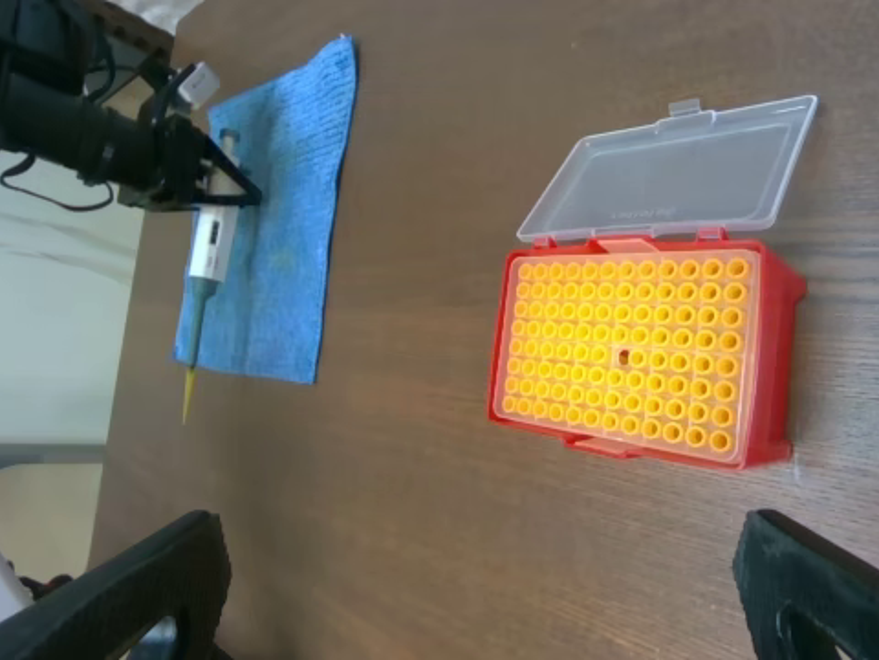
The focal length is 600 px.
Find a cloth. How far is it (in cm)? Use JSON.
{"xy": [290, 116], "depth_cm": 58.9}
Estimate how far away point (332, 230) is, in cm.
51.4
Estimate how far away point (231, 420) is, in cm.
59.3
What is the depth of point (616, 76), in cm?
33.8
